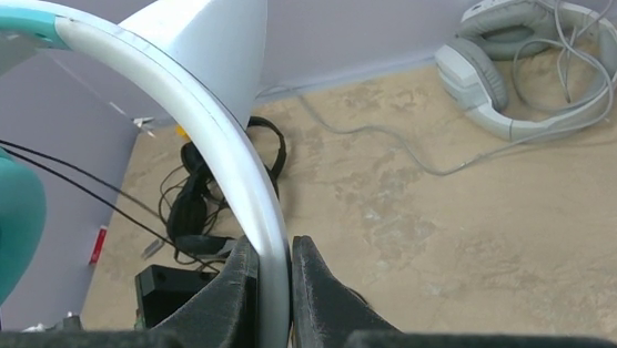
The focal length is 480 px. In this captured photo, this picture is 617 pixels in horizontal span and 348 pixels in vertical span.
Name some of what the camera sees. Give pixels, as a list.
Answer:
- white cat-ear band (219, 112)

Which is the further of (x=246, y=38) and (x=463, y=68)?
(x=463, y=68)

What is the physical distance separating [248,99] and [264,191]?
37mm

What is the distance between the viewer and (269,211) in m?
0.126

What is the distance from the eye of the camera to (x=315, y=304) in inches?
3.51

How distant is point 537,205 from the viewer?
0.567 metres

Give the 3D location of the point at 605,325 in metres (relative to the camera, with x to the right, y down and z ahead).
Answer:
(0.292, 0.149, 0.480)

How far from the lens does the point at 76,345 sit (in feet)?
0.108

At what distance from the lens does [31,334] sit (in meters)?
0.033

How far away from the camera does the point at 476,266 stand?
563 mm

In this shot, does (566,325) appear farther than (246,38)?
Yes

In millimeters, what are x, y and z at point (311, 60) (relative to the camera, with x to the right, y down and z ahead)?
(3, -185, 797)

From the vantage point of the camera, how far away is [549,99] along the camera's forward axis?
2.011 feet

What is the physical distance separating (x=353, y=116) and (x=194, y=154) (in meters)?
0.265

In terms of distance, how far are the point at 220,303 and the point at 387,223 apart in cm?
56.7

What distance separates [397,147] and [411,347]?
670mm

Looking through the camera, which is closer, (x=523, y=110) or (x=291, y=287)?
(x=291, y=287)

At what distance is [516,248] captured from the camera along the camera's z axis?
55.3cm
